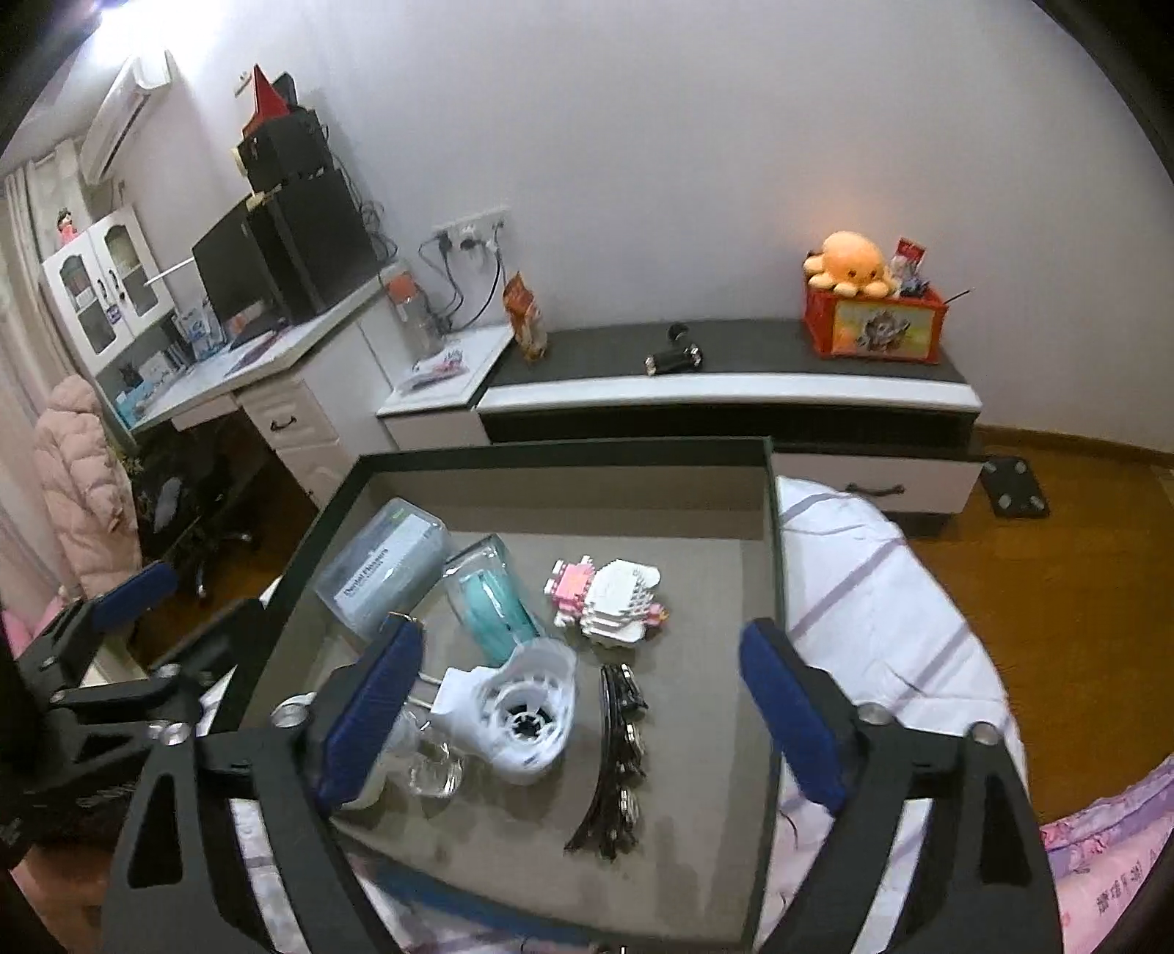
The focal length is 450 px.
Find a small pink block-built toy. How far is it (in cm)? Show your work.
Pixel: (609, 601)
Edges: (546, 593), (664, 608)
Apparent span = √((664 − 546)² + (608 − 593)²) = 119 px
Physical span ≈ 5.9 cm
Depth = focal length × physical span ÷ apparent span = 450 × 5.9 ÷ 119 = 22.3 cm
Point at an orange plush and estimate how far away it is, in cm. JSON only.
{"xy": [850, 266], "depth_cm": 72.0}
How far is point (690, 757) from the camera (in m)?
0.175
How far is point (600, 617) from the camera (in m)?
0.208
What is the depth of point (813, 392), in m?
0.802
